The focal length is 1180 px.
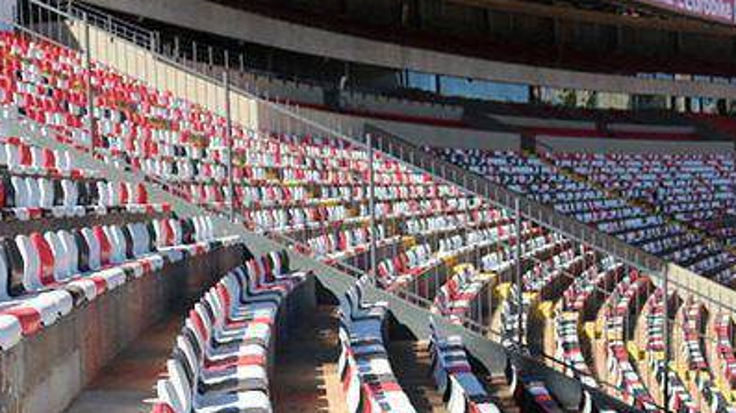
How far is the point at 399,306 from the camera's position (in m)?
8.96

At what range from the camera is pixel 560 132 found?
34.3 meters

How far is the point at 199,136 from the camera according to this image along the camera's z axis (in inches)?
578

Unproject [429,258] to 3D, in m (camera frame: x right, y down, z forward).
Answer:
(0.65, 0.56, 12.82)

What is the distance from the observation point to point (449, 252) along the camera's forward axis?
44.3ft

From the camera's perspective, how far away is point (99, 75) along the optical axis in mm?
16785

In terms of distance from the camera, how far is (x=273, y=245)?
30.5ft

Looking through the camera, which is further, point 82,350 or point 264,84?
point 264,84

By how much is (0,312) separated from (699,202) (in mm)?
28187

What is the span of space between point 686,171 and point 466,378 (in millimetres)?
27585

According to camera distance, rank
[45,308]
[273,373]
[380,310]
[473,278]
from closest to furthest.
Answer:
[45,308]
[273,373]
[380,310]
[473,278]

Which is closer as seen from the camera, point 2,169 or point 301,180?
point 2,169

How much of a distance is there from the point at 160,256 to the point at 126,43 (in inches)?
548

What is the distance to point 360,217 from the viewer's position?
1341 cm

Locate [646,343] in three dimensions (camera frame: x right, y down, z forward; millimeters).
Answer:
(3375, 1684, 14723)

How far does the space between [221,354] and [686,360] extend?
32.6 feet

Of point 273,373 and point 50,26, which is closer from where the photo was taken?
point 273,373

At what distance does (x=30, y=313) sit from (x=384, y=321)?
527cm

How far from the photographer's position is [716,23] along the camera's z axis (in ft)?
134

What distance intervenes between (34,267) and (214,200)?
211 inches

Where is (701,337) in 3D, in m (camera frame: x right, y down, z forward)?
(4.29, 1.71, 15.67)

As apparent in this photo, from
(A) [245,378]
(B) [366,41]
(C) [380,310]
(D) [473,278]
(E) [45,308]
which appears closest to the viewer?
(E) [45,308]

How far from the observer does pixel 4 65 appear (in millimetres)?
14317
